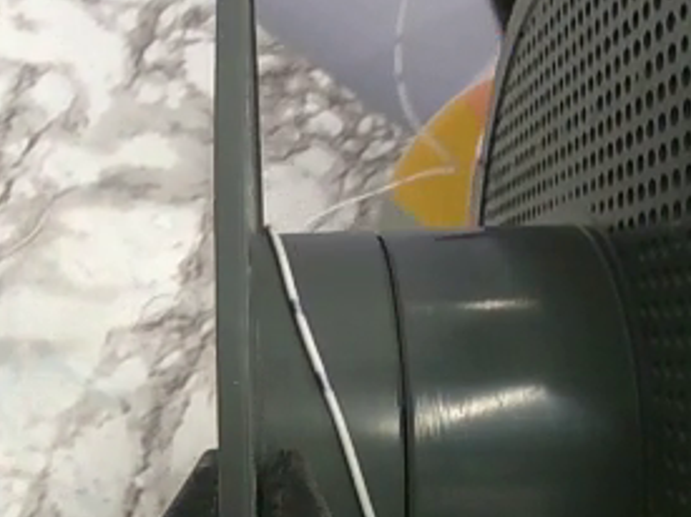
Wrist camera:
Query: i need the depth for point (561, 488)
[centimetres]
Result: Its depth is about 16.2 centimetres.
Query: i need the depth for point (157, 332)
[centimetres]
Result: Its depth is about 57.9 centimetres.
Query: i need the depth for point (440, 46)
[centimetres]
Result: Its depth is about 76.8 centimetres.
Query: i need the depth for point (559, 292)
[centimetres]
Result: Its depth is about 17.6 centimetres.
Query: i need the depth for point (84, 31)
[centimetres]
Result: Its depth is about 68.7 centimetres.
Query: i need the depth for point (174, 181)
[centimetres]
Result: Its depth is about 65.0 centimetres.
